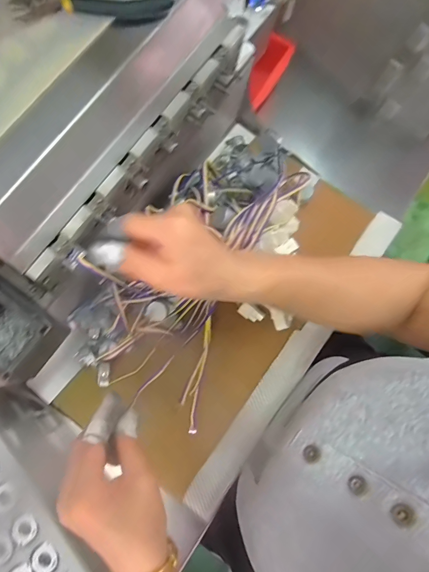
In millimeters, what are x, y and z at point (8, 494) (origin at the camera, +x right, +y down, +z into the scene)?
(-212, 215, 309)

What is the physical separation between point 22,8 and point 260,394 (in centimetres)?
44.5

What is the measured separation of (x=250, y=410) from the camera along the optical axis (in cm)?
42.7

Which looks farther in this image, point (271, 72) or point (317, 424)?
point (271, 72)

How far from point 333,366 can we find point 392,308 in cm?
16.7

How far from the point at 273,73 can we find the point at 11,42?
1.367 feet

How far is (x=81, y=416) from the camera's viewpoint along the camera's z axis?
0.378 m

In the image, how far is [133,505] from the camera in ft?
0.734

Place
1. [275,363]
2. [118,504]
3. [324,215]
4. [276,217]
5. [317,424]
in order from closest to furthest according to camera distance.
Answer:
1. [118,504]
2. [317,424]
3. [276,217]
4. [275,363]
5. [324,215]

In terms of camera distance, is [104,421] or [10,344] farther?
[10,344]

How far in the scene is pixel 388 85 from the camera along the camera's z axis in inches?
22.70

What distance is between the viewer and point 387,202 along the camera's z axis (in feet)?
2.449

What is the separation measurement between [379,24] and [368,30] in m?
0.017

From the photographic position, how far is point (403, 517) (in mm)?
199

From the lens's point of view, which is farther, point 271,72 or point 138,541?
point 271,72

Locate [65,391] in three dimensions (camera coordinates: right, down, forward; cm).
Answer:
(-18.1, 12.9, 38.1)

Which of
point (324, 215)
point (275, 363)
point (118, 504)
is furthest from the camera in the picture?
point (324, 215)

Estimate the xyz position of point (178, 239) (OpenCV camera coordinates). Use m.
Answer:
(-0.029, -0.033, 0.256)

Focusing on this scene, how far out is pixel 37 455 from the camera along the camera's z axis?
0.334 metres

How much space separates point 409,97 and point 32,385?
0.660 metres

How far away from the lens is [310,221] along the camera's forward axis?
528mm

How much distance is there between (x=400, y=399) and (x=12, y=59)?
1.228 ft

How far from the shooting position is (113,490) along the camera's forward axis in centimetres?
22.0
